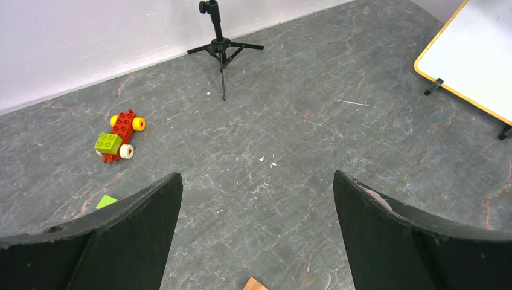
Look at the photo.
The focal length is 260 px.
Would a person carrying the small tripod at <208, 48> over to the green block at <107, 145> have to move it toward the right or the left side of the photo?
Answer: left
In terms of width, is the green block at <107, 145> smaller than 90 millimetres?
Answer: yes
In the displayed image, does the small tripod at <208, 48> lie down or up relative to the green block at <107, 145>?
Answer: up
